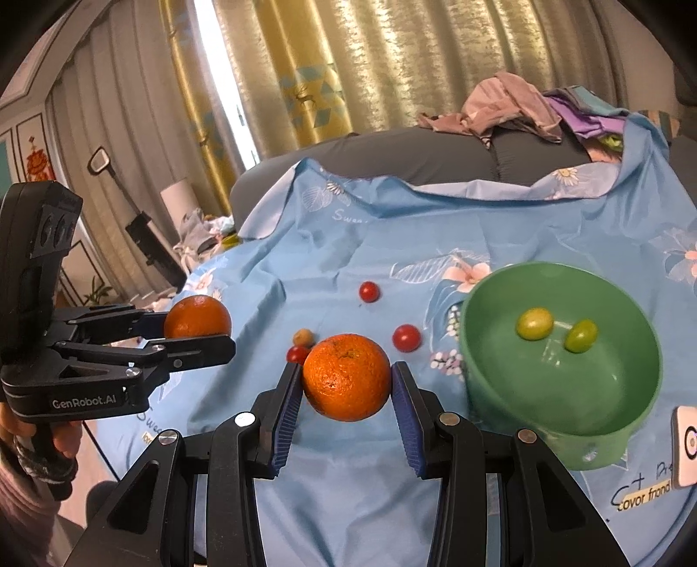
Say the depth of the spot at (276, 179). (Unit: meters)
I'd say 0.672 m.
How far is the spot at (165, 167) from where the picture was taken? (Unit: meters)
Around 1.073 m.
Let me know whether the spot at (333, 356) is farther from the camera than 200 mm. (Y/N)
N
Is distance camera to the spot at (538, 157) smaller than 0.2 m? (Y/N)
N
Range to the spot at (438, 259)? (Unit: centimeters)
Approximately 36.4 cm.
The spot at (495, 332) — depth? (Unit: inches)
It's 10.0 in away.
